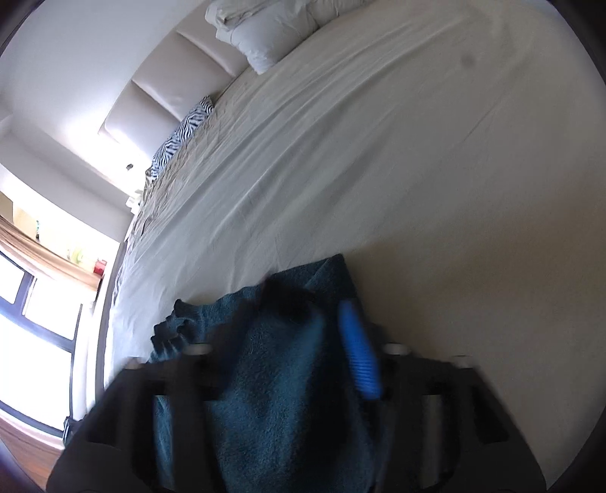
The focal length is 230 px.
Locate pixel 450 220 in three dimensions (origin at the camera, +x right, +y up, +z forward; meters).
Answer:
(0.108, 0.017, 0.139)

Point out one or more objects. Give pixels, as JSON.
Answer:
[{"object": "window", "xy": [33, 341]}]

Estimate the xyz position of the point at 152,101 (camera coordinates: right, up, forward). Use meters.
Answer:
(-1.089, 1.092, 1.295)

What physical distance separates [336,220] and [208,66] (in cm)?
166.1

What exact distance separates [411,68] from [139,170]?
7.841 ft

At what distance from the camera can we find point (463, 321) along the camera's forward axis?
10.9 centimetres

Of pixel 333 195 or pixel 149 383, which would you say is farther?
pixel 333 195

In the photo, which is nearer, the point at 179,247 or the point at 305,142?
the point at 305,142

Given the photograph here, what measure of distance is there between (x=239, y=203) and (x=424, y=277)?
26.9cm

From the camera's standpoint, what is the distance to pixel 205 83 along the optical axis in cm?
126.1

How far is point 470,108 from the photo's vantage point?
0.149m

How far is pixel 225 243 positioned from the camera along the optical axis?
314 mm

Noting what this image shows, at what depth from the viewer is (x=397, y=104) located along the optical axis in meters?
0.212

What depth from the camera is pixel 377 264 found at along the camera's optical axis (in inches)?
6.48

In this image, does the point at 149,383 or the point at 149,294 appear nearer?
the point at 149,383

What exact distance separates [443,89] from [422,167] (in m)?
0.119

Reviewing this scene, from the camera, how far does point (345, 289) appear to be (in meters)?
0.161

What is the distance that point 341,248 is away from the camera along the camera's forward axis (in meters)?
0.190
